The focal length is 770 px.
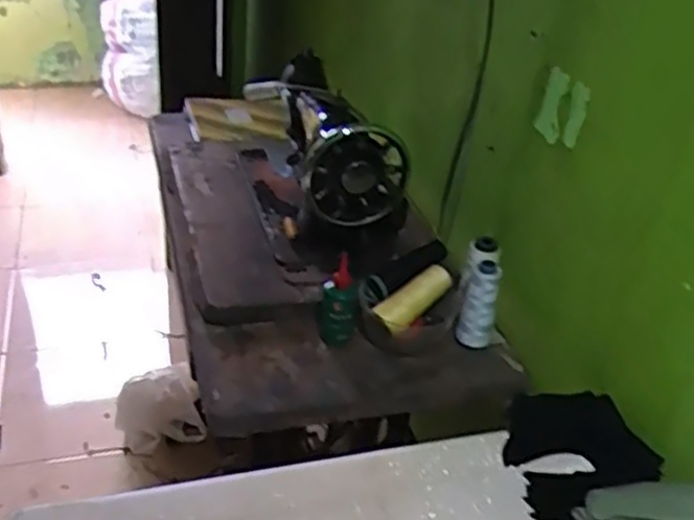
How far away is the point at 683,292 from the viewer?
75.7 cm

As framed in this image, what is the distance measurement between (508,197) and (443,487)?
464 mm

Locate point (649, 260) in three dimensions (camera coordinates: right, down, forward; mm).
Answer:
(313, 1, 802)

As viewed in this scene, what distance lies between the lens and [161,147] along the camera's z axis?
4.691ft

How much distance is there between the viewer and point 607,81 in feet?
2.850

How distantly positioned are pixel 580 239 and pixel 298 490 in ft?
1.515

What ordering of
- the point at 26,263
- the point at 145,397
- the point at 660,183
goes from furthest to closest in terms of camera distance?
1. the point at 26,263
2. the point at 145,397
3. the point at 660,183

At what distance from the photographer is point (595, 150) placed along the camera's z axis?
35.33 inches

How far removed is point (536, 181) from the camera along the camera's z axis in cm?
102.5

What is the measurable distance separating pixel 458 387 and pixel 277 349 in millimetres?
226

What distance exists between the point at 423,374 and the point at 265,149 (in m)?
0.612

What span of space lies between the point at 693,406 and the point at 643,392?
7.3cm

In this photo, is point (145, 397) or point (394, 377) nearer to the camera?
point (394, 377)

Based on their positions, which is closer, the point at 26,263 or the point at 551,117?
the point at 551,117

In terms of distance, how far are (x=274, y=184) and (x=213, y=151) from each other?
0.632 ft

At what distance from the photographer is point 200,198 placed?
124.1 cm

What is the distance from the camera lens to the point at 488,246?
988 mm

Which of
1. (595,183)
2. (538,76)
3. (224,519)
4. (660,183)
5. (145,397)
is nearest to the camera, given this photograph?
(224,519)

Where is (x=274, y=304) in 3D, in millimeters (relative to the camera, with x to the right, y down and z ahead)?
(-95, 58, 1010)

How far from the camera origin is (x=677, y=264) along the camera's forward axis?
2.513 feet

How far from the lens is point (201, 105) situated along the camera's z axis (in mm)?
1561

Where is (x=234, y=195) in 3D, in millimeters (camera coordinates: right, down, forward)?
(-176, -101, 1207)
